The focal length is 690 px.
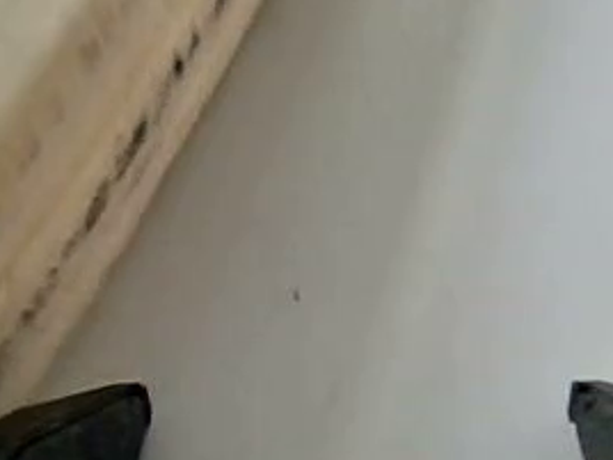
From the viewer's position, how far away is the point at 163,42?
12.1 centimetres

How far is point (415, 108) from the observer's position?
14.2cm

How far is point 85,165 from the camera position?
0.342 ft

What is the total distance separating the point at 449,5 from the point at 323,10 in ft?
0.089

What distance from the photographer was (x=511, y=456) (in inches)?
3.77

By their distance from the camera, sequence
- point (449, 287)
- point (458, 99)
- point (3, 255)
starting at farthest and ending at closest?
point (458, 99), point (449, 287), point (3, 255)

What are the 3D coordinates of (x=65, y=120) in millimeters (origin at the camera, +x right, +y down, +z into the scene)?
(-31, -13, 98)

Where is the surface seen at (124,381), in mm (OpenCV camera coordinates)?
(-28, 24, 109)

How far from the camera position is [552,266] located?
0.115 meters

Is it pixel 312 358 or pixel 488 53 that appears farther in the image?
pixel 488 53

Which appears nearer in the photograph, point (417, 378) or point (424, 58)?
point (417, 378)

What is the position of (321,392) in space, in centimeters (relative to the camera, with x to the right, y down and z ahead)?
(0.2, 2.5, 10.5)

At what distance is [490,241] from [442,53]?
48 millimetres

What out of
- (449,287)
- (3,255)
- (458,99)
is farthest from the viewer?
(458,99)

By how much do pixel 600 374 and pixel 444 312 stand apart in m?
0.027

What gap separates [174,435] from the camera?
10.2 cm

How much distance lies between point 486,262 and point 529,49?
54mm

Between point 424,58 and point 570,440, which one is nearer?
point 570,440

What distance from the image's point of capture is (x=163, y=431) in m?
0.103

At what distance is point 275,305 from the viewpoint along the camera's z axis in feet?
0.379

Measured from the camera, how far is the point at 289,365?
0.356 feet

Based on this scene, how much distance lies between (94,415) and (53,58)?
0.145 ft

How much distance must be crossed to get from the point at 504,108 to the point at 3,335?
98mm
